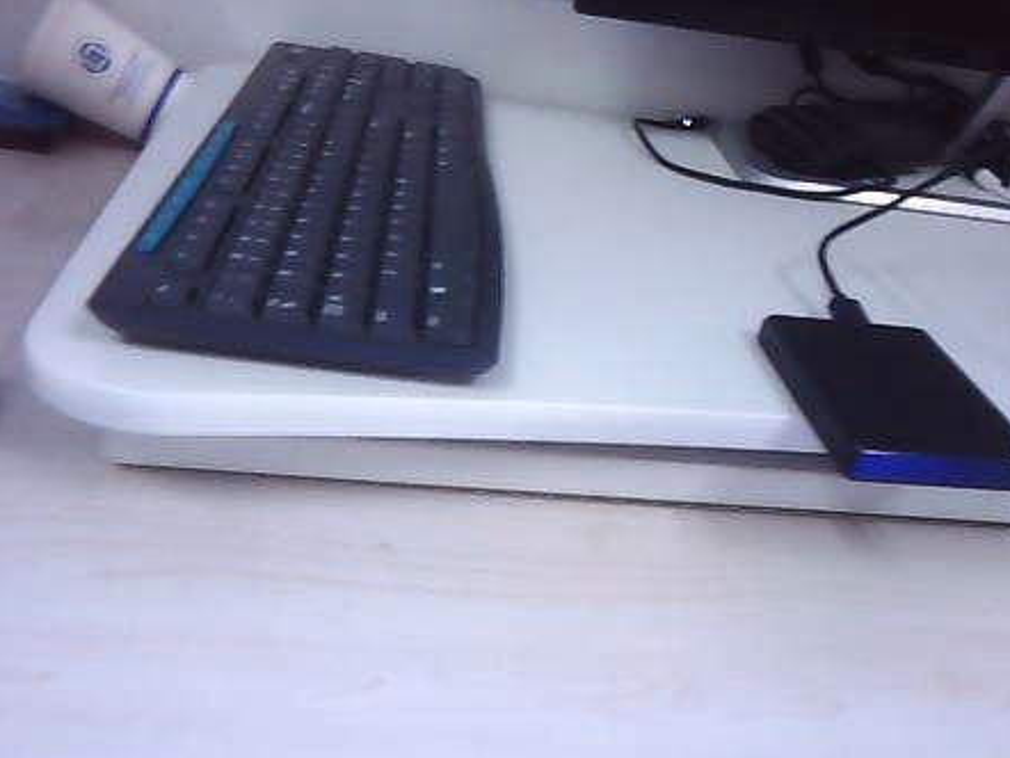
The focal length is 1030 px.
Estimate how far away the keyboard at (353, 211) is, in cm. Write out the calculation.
Real size ≈ 15.6 cm
Edges: (170, 189), (499, 229)
Size in pixels = √((499 − 170)² + (229 − 189)²) = 331 px
Depth = focal length × real size / size in pixels = 1030 × 15.6 / 331 = 48.5 cm
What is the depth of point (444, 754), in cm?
32.3
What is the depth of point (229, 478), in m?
0.421
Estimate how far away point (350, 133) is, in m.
0.599
